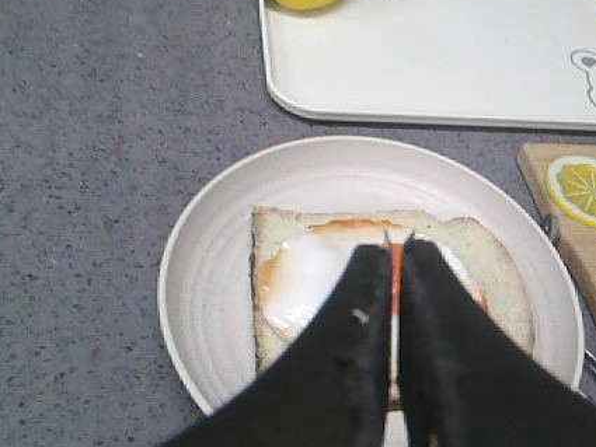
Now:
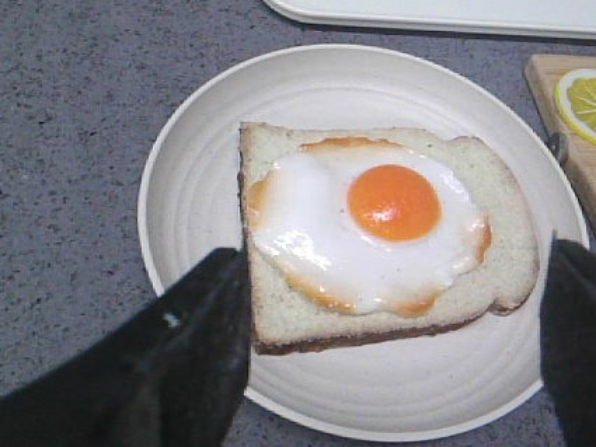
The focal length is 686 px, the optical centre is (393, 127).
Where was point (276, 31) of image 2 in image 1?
[287, 127]
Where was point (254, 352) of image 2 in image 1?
hidden
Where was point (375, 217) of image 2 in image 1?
hidden
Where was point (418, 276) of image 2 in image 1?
hidden
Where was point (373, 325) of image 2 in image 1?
hidden
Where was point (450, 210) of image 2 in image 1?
hidden
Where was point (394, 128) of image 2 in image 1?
[395, 210]
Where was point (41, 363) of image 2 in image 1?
[62, 434]
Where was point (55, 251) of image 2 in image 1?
[78, 329]
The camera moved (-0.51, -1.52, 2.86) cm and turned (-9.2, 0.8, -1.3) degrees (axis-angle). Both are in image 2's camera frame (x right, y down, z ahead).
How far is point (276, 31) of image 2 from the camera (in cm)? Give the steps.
In image 1: (287, 127)
Lens distortion: small
Corrected for the turn = (287, 127) rotated by (9.2, -0.8, 1.3) degrees = (277, 13)
Shift in y = 13 - 31 = -18 px
Pixels from centre = 13 - 127 = -114 px
Depth = (focal length · move down - pixels from centre · move ahead) / shift = (686 · (-1.52) - (-114) · 2.86) / (-18) = (-1042.72 - (-326.04)) / (-18) = -716.68 / (-18) = 39.8 cm
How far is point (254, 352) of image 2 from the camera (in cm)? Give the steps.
In image 1: hidden, so can't triangulate
Depth ≈ 26.6 cm
